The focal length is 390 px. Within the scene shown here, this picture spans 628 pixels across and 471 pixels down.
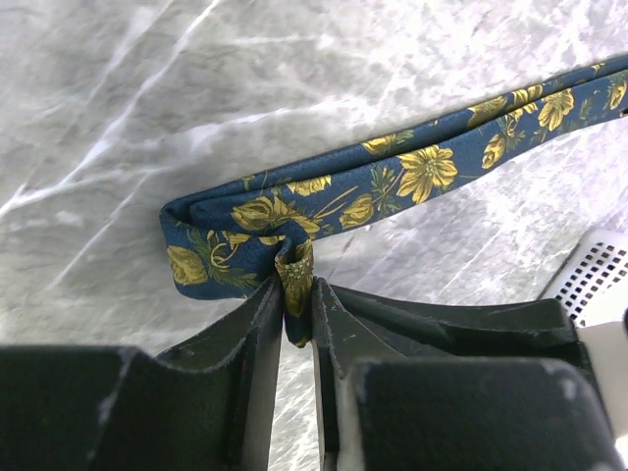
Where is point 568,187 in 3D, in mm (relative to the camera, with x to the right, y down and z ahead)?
(262, -51, 389)

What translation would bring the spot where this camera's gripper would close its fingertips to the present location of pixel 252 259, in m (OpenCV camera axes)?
(-0.019, -0.009, 0.012)

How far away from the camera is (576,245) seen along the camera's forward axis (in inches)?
19.56

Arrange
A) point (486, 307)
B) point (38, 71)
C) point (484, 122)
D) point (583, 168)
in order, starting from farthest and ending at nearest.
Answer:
point (583, 168) → point (484, 122) → point (486, 307) → point (38, 71)

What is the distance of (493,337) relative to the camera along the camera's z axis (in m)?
0.174

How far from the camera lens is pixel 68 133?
126mm

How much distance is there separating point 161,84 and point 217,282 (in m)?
0.080

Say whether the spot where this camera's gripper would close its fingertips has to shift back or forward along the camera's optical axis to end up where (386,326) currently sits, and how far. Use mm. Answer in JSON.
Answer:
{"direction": "forward", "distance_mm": 39}

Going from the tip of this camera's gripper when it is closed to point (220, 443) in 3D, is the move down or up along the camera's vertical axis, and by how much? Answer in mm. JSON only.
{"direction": "down", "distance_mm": 16}

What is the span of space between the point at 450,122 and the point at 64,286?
214 mm

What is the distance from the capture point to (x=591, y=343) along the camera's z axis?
0.171 meters

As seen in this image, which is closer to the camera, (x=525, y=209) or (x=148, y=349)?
(x=148, y=349)

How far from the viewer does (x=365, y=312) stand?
0.618 ft

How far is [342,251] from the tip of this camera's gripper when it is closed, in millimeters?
90

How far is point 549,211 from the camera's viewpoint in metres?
0.391

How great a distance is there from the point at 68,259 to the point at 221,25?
104 millimetres

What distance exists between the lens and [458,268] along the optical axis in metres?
0.337

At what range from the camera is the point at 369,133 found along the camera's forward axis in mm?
200

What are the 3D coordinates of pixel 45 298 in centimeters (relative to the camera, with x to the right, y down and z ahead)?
(-10.4, 2.4, 14.8)

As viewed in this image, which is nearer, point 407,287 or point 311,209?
point 311,209

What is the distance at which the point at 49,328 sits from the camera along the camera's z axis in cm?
15.5

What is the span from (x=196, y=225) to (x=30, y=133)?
64mm

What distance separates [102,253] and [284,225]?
0.253 feet

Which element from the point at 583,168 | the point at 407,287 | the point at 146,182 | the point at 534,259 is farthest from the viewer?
the point at 534,259

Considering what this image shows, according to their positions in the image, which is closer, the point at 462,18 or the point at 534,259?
the point at 462,18

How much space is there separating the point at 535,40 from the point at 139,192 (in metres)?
0.250

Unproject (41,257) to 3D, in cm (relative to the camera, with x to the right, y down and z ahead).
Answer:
(-10.0, 0.7, 14.0)
